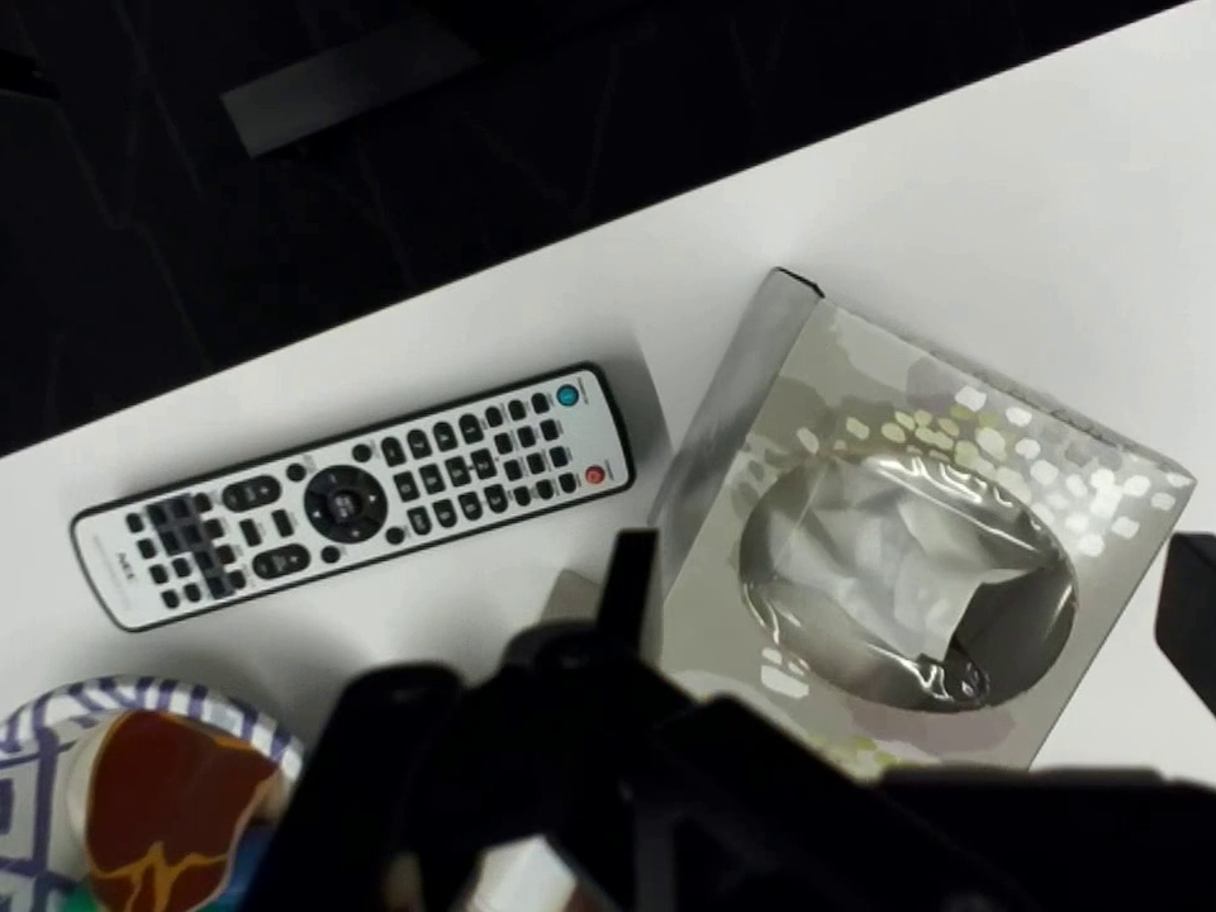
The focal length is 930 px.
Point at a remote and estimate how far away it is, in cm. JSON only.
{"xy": [479, 464], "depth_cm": 32.3}
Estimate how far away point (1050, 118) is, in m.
0.324
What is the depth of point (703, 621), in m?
0.220
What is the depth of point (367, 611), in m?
0.357
